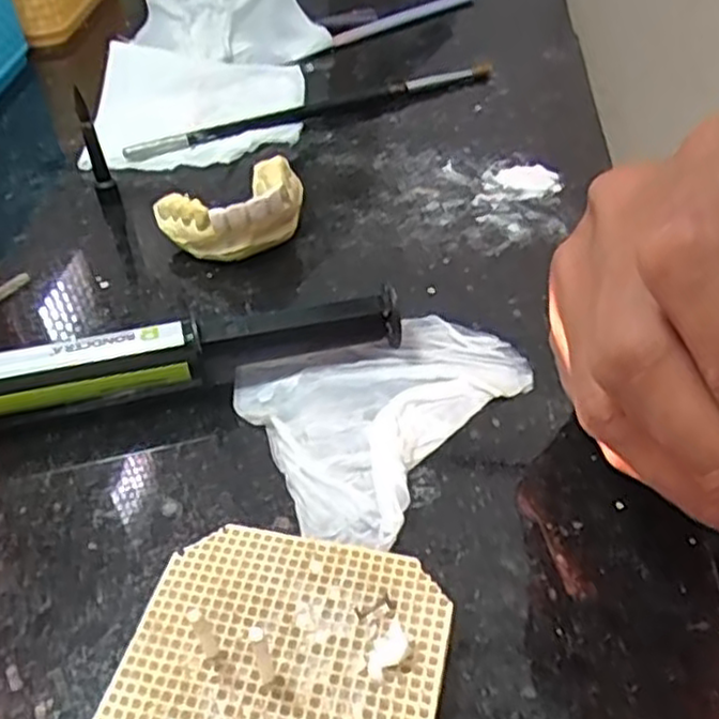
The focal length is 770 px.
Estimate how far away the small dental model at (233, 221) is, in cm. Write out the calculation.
Opposite edges: (163, 233), (302, 184)
True span across the line of sight ≈ 5.5 cm
Span in pixels = √((302 - 163)² + (233 - 184)²) = 147 px
Depth = focal length × true span / span in pixels = 770 × 5.5 / 147 = 28.8 cm
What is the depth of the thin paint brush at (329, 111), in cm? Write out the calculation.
Opposite edges: (124, 157), (491, 71)
True span across the line of sight ≈ 18.0 cm
Span in pixels = √((491 - 124)² + (157 - 71)²) = 377 px
Depth = focal length × true span / span in pixels = 770 × 18.0 / 377 = 36.8 cm
